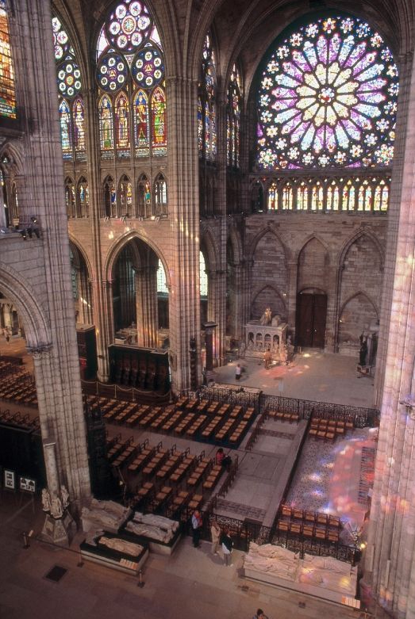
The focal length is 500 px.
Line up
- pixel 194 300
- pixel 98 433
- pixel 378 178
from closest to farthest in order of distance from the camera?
pixel 98 433 < pixel 194 300 < pixel 378 178

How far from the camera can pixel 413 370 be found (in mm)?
10634

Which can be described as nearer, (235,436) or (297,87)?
(235,436)

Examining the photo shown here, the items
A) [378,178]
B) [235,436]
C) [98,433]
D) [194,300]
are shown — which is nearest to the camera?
[98,433]

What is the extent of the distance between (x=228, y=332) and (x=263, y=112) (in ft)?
45.2

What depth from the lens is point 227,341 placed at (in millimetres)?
31002

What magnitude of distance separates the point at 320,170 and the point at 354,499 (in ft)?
63.9

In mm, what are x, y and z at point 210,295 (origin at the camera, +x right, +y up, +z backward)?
(180, 814, -28359)

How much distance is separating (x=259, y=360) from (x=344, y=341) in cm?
555

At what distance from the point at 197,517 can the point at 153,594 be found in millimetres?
2257

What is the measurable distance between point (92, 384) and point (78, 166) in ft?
38.0

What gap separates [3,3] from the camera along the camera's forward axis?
38.9 ft

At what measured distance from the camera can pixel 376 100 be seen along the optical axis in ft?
91.2

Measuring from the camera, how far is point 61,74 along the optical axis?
2616cm

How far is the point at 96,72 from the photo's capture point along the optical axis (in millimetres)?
25209

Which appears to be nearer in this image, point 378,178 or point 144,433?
point 144,433

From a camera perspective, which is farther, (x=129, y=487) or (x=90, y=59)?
(x=90, y=59)

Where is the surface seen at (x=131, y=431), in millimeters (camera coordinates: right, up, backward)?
(-3216, -5158, -21004)

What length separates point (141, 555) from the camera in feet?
42.5

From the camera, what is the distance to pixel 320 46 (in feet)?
93.4

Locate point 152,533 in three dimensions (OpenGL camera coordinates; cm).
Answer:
(-151, -616, -1369)

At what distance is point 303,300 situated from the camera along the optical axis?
31.2 meters

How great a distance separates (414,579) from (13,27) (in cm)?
1560
